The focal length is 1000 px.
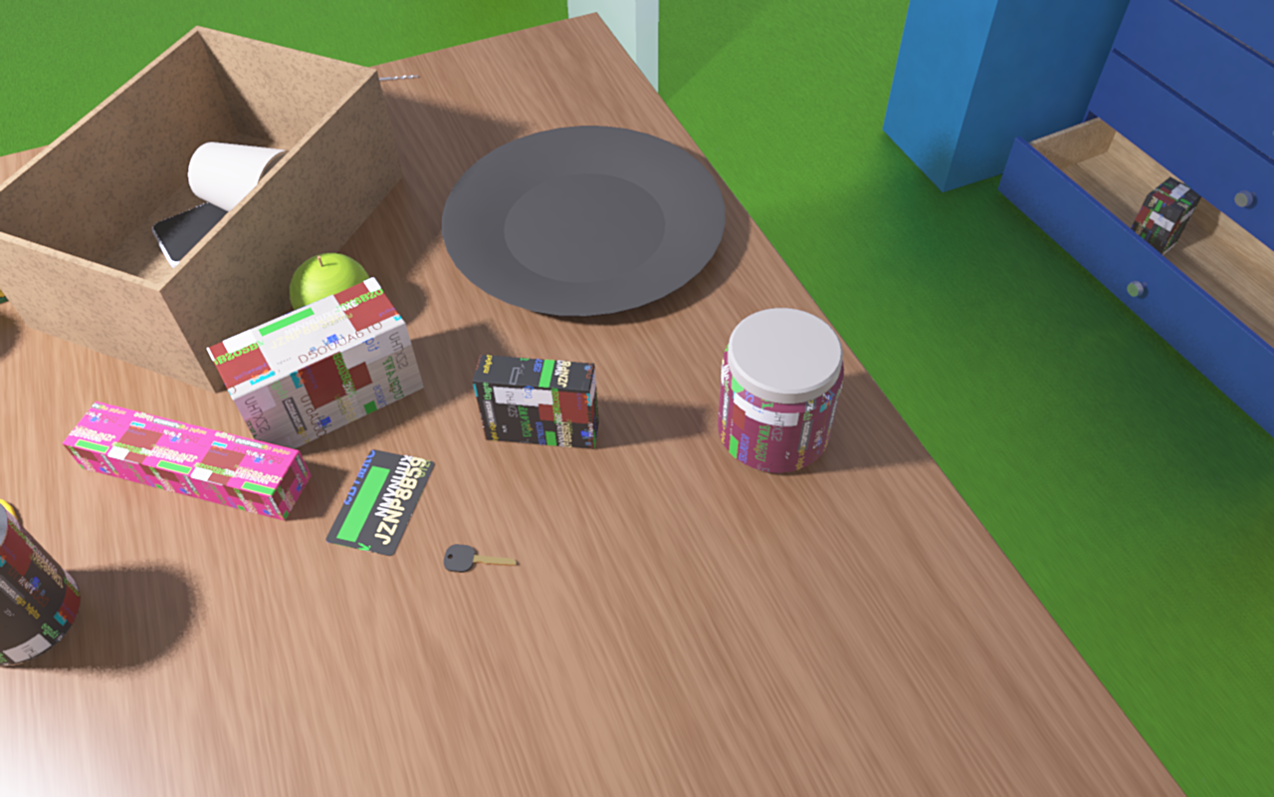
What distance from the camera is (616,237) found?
3.046 ft

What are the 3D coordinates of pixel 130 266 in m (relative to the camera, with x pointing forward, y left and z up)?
(0.915, 0.464, 0.121)

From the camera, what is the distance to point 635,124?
1.042 m

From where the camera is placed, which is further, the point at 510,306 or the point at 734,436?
the point at 510,306

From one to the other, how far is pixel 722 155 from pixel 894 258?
44.4 centimetres

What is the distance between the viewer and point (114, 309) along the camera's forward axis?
0.781 metres

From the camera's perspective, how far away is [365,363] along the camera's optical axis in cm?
76.7

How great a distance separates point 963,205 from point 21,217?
1.667m

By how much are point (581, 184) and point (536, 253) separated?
0.340ft

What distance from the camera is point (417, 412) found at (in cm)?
80.8

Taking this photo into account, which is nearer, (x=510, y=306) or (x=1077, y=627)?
(x=510, y=306)

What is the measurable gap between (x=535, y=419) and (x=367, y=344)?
0.139 m

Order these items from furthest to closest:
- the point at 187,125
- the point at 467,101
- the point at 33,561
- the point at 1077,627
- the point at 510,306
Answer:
1. the point at 1077,627
2. the point at 467,101
3. the point at 187,125
4. the point at 510,306
5. the point at 33,561

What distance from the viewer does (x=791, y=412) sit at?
702 mm

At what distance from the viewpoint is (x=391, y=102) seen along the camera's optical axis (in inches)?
42.21

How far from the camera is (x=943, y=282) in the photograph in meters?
1.864

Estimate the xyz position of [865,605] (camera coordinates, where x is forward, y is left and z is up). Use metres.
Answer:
(0.697, -0.159, -0.144)
